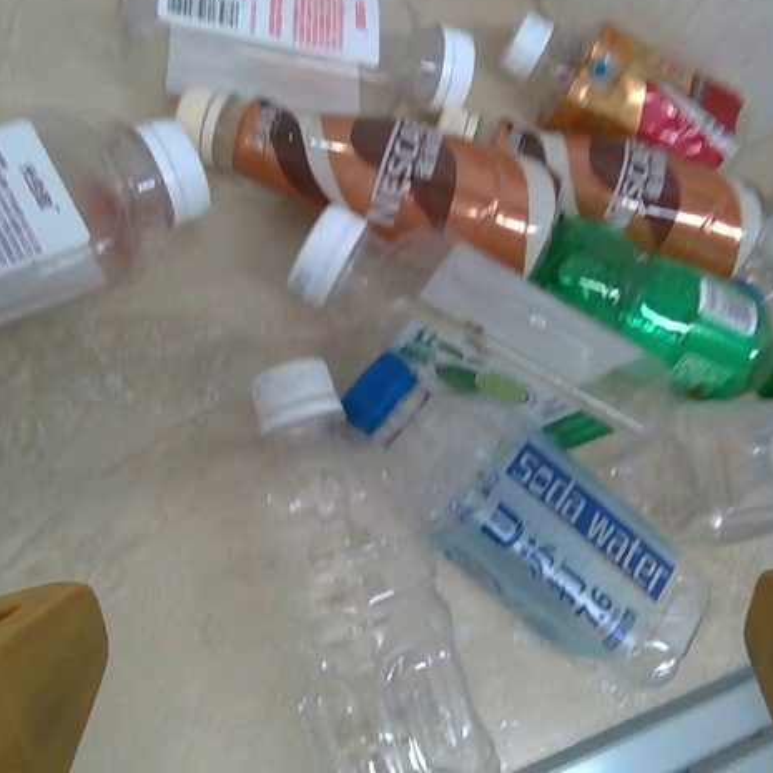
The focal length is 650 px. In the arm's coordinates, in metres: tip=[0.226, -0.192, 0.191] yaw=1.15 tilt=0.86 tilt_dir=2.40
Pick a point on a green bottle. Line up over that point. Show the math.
Green bottle: pixel (645, 316)
Going straight down, the gripper lands at: (259, 603)
Gap right in the picture: about 0.147 m
Gap up in the picture: about 0.119 m
Picture right, in the arm's axes = (cos(yaw), sin(yaw)) = (cos(1.15), sin(1.15)) = (0.408, 0.913)
Picture up, in the arm's axes = (-sin(yaw), cos(yaw)) = (-0.913, 0.408)
Move = gap right * picture right + gap up * picture up = 0.147 * (0.408, 0.913) + 0.119 * (-0.913, 0.408) = (-0.049, 0.183) m
New position = tip + move = (0.226, -0.192) + (-0.049, 0.183) = (0.177, -0.009) m
Length of the move = sqrt((-0.049)^2 + 0.183^2) = 0.189 m
Lined up already (within 0.02 m)? 0.189 >= 0.02, so no
